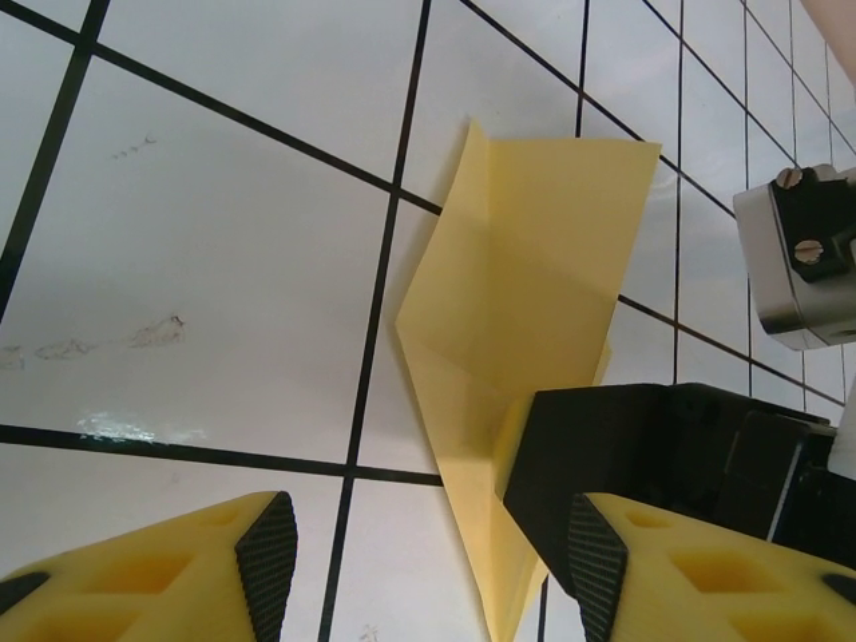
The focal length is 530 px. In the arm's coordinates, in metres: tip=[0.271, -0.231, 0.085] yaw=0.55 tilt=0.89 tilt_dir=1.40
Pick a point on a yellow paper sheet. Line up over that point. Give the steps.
Yellow paper sheet: at (506, 313)
Going straight down, the gripper lands at: (263, 474)
Error right in the picture ≈ 0.098 m
Error up in the picture ≈ 0.058 m
Picture right, in the arm's axes = (cos(yaw), sin(yaw)) = (cos(0.55), sin(0.55)) = (0.853, 0.523)
Picture up, in the arm's axes = (-sin(yaw), cos(yaw)) = (-0.523, 0.853)
Move = error right × picture right + error up × picture up = 0.098 × (0.853, 0.523) + 0.058 × (-0.523, 0.853) = (0.053, 0.101) m
New position = tip + move = (0.271, -0.231) + (0.053, 0.101) = (0.324, -0.130) m
Distance to move = √(0.053² + 0.101²) = 0.114 m
Lined up already (within 0.02 m)? 0.114 ≥ 0.02, so no
